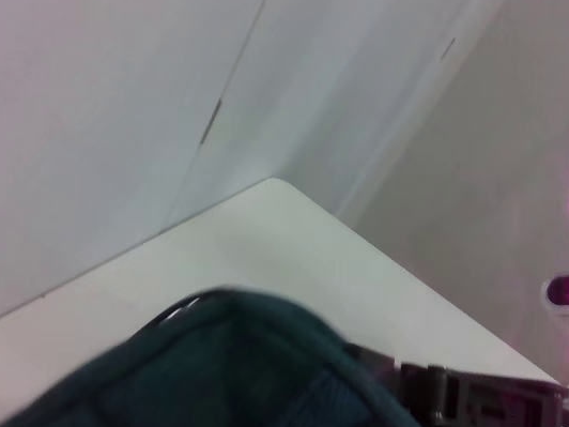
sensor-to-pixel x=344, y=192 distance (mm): 1296
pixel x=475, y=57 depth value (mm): 1498
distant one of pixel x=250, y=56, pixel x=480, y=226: pixel x=480, y=226
